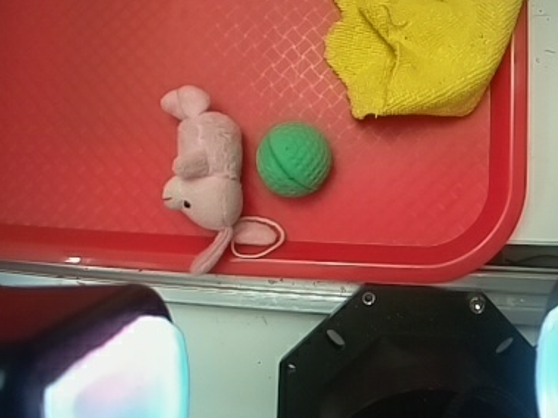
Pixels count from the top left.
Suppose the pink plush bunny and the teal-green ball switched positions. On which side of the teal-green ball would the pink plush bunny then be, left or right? right
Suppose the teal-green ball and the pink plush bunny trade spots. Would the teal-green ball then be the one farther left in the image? yes
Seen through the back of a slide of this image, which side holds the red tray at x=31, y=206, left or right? right
